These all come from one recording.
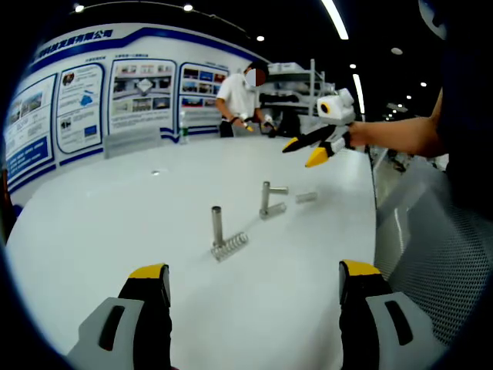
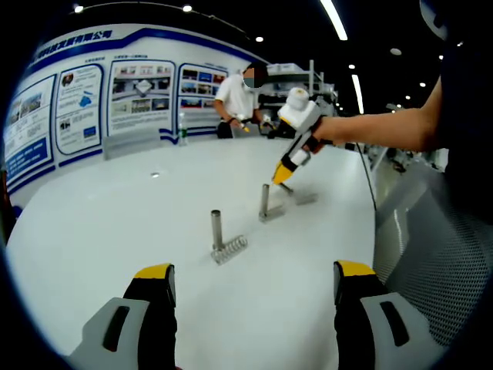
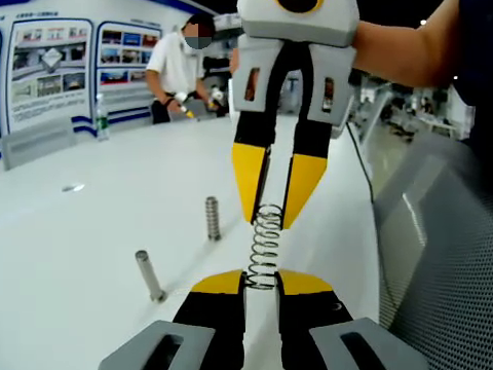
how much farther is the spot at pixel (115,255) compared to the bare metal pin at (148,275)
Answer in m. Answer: The additional distance from the camera to the spot at pixel (115,255), beyond the bare metal pin at (148,275), is 0.07 meters.
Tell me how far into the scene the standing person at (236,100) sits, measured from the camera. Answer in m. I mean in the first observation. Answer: The camera sees the standing person at (236,100) at a depth of 1.41 meters.
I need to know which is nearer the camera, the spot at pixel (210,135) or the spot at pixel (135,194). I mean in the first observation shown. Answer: Between the spot at pixel (135,194) and the spot at pixel (210,135), the nearer to the camera turns out to be the spot at pixel (135,194).
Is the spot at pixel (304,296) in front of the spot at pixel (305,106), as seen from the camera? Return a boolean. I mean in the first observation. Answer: True
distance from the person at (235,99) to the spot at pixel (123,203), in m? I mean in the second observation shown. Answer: Measured in 3D, the distance from the person at (235,99) to the spot at pixel (123,203) is 1.46 meters.
